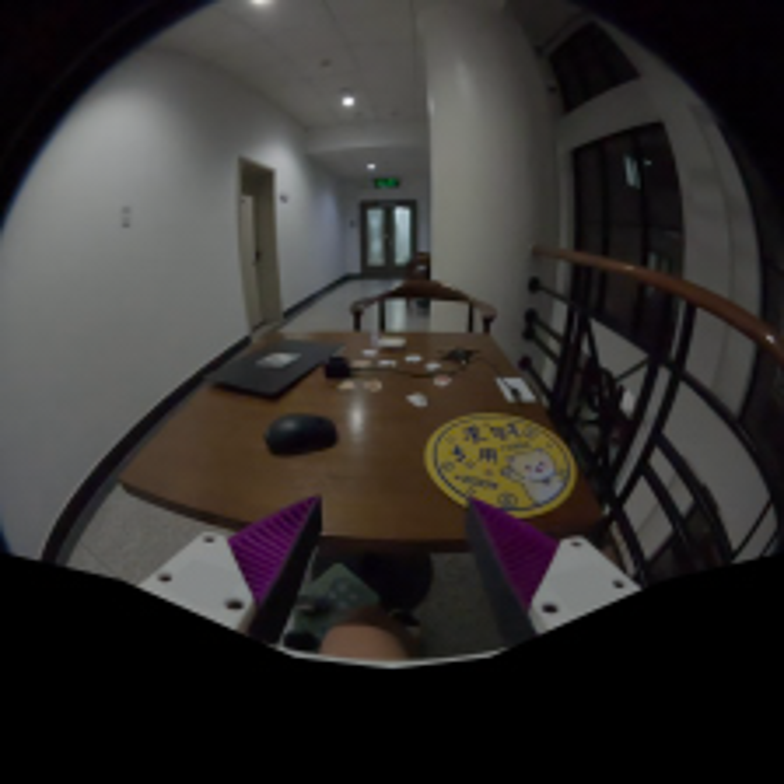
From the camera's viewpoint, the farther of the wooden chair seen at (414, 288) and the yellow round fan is the wooden chair.
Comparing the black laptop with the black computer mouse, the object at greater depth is the black laptop.
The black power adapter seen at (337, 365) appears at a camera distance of 25 in.
